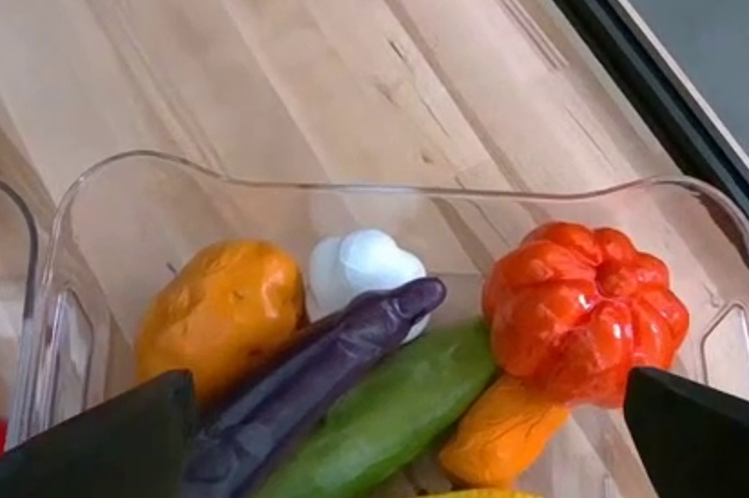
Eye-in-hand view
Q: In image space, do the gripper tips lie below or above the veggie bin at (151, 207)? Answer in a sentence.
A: The gripper tips appear below the veggie bin at (151, 207) in the picture.
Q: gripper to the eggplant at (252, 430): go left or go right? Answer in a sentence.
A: Relative to my fingers, the eggplant at (252, 430) is on my left.
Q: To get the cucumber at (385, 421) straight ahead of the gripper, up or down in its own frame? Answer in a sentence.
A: In the end effector's frame, the vertical direction toward the cucumber at (385, 421) is down.
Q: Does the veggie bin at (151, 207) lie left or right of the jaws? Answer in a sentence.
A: Relative to my fingers, the veggie bin at (151, 207) is on my left.
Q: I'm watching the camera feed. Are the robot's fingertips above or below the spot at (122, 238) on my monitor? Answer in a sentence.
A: In the image, the robot's fingertips are below the spot at (122, 238).
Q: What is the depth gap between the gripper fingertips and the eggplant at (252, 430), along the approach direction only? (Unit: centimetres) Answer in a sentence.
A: The forward distance from the fingertips along the tool axis to the eggplant at (252, 430) is 8.7 centimetres.
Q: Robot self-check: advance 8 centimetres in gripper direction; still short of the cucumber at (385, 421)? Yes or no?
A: Yes.
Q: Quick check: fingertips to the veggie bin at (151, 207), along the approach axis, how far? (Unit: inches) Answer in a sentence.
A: In the pointing direction, the distance still to close between the jaws and the veggie bin at (151, 207) is 8.4 inches.
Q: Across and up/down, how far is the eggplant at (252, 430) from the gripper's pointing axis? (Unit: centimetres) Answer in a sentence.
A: To center the eggplant at (252, 430) on the tool axis, the gripper moves 5.2 centimetres left and 6.5 centimetres down.
